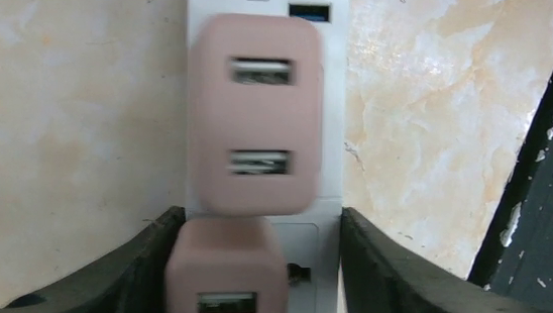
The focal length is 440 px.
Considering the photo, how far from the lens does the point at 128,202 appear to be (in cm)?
15.9

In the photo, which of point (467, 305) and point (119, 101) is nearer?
point (467, 305)

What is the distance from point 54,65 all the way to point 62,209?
0.05 meters

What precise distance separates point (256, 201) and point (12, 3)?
0.400 ft

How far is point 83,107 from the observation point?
0.15 m

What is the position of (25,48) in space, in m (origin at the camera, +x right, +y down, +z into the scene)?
(-0.088, -0.038, 0.150)

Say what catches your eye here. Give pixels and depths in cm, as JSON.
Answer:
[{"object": "white power strip", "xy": [322, 264], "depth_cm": 13.9}]

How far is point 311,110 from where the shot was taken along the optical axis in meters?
0.09

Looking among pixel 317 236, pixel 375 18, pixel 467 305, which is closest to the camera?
pixel 467 305

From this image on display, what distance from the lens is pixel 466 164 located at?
0.578 feet

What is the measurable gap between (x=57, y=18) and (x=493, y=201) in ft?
0.59

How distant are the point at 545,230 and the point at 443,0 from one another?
103mm

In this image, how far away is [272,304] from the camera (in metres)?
0.09

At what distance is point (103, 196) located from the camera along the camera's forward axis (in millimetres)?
158

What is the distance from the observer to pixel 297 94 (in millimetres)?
89

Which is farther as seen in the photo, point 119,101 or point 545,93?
point 545,93

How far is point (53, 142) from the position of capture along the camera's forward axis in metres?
0.15

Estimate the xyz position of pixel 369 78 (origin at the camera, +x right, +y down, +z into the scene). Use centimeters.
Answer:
(3.5, -3.0, 16.8)
